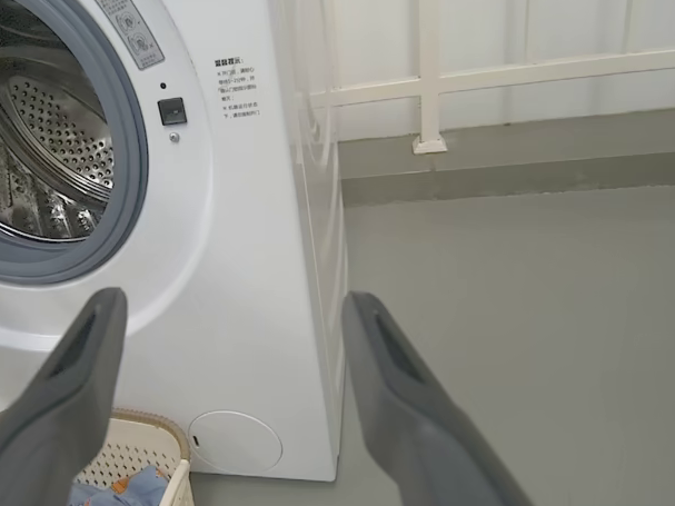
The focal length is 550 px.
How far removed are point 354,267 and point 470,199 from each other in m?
0.356

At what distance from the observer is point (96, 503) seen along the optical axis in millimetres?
554

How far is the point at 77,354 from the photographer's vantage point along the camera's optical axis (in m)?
0.082

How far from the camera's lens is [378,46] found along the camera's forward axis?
1.236 meters

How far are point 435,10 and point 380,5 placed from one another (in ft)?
0.412

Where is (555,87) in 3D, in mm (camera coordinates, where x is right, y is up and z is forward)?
(485, 380, 1348)

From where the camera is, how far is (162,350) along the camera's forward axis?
0.537 meters

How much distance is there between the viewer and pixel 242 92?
393mm

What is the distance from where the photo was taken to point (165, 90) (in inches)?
16.14

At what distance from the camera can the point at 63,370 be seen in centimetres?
7.8

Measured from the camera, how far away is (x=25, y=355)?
0.556m

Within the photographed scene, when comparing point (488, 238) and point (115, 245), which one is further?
point (488, 238)

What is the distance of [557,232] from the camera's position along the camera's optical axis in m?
1.109

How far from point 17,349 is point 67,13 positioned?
375 millimetres

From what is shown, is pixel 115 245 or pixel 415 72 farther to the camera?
pixel 415 72

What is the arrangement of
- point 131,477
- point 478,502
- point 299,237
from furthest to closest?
point 131,477, point 299,237, point 478,502

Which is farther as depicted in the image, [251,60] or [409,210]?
[409,210]

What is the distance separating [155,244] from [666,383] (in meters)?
0.644

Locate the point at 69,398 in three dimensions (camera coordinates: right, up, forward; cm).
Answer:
(-3.7, -2.1, 7.2)

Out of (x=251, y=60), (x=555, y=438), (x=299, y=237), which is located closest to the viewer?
(x=251, y=60)

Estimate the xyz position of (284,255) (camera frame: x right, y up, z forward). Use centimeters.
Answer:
(-4.6, -0.2, 46.7)

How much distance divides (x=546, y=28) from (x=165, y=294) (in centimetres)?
106.5

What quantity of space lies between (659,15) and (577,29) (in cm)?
14.2
